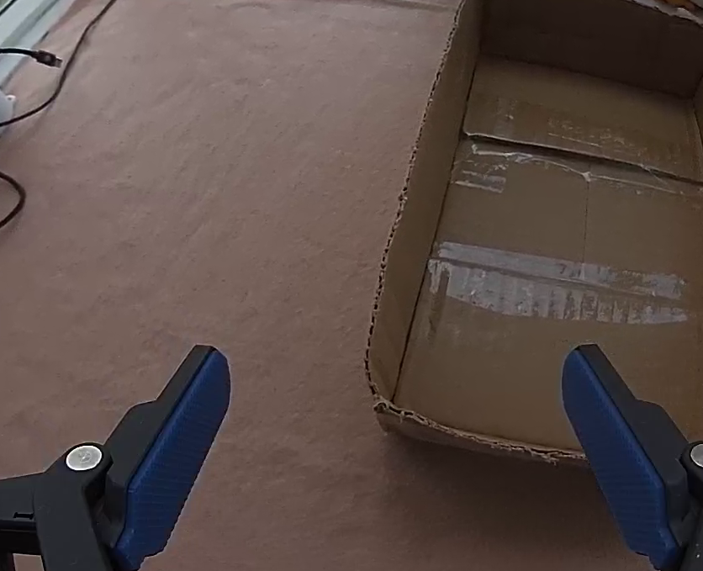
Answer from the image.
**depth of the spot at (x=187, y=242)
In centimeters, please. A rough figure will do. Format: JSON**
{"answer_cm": 27}

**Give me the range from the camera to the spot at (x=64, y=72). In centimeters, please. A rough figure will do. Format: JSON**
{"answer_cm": 36}

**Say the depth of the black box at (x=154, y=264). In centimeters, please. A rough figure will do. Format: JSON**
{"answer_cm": null}

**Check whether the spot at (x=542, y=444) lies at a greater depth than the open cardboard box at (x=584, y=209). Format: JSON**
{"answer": false}

